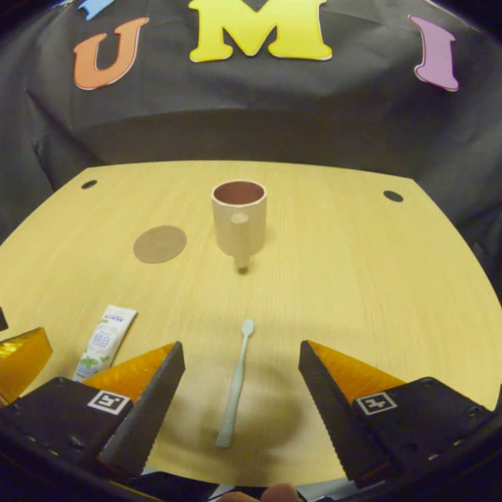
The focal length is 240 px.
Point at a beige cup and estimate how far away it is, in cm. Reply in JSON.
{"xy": [239, 195], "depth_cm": 35.1}
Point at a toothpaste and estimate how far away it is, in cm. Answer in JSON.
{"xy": [118, 317], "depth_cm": 27.9}
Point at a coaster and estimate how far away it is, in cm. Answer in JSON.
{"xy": [158, 245], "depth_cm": 38.8}
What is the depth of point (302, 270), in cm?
33.3
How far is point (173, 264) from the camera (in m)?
0.355
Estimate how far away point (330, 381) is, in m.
0.094
